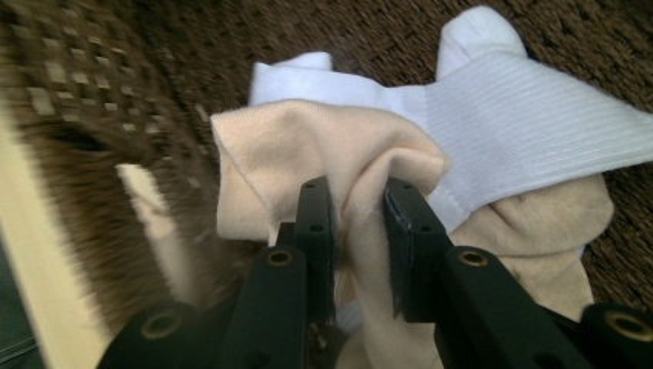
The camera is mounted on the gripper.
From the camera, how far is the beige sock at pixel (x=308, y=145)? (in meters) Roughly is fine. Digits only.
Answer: 0.12
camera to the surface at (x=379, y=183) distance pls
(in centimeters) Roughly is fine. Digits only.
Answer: 11
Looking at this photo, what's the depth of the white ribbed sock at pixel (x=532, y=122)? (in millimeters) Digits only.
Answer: 146
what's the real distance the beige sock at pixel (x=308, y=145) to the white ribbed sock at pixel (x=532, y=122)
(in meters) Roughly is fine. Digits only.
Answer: 0.10
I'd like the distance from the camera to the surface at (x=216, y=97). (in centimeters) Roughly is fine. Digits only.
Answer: 21
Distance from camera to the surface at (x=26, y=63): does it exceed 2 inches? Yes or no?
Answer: Yes
